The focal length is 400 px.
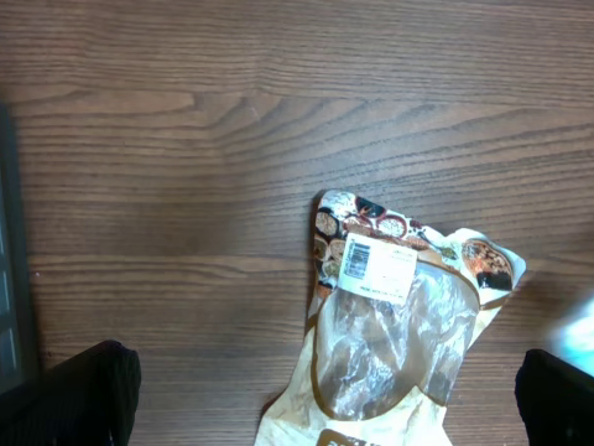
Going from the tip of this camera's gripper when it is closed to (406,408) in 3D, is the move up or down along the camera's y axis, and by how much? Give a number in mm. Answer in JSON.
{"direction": "down", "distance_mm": 93}

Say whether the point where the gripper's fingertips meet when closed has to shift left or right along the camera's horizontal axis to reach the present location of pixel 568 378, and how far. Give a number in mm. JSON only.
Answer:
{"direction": "right", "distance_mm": 47}

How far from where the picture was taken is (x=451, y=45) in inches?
12.23

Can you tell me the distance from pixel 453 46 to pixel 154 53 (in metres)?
0.231

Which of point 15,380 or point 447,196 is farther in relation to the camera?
point 447,196

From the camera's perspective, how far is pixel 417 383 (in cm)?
27.0

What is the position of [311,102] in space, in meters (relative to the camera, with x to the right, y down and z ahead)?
(0.011, -0.093, 0.309)

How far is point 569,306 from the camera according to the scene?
0.321 meters

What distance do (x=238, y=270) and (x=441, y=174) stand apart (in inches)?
6.95

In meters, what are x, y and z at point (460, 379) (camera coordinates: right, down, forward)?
(0.135, 0.129, 0.320)

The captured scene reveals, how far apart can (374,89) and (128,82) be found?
18.5 centimetres

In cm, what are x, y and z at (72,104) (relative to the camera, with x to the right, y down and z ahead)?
(-16.3, -8.6, 30.4)

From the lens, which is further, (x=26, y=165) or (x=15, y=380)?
(x=26, y=165)

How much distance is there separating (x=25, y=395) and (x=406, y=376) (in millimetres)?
249

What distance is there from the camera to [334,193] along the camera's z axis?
295 millimetres

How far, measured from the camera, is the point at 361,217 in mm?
272

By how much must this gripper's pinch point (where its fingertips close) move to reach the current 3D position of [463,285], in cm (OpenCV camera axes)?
(10.8, 0.9, 17.1)

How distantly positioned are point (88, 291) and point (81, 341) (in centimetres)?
3.8

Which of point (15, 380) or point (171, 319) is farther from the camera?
point (171, 319)

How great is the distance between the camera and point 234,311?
0.313 m

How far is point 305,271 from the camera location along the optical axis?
313 millimetres

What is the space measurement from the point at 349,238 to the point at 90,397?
0.204 m

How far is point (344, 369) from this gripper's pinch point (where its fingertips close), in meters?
0.208

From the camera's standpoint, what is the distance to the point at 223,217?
1.018 feet

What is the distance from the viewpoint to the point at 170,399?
31.5cm
